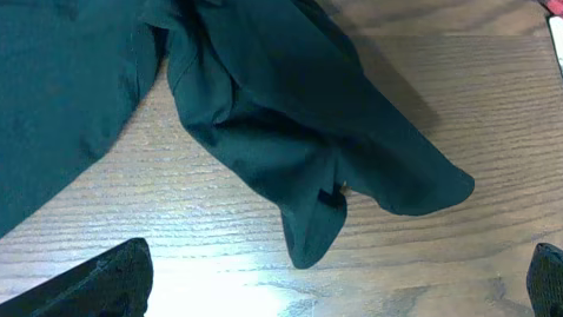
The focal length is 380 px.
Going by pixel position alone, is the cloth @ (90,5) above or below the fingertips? above
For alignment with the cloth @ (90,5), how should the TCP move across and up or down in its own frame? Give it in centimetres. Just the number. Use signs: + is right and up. (-16.2, 4.4)
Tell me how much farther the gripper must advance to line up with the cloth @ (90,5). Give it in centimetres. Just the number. 18.3
